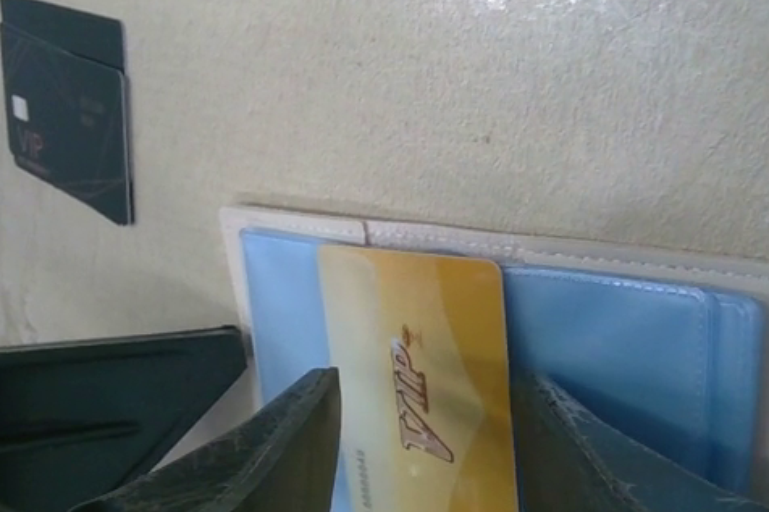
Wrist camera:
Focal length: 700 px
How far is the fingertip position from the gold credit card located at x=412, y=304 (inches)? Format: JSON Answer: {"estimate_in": 0.9}
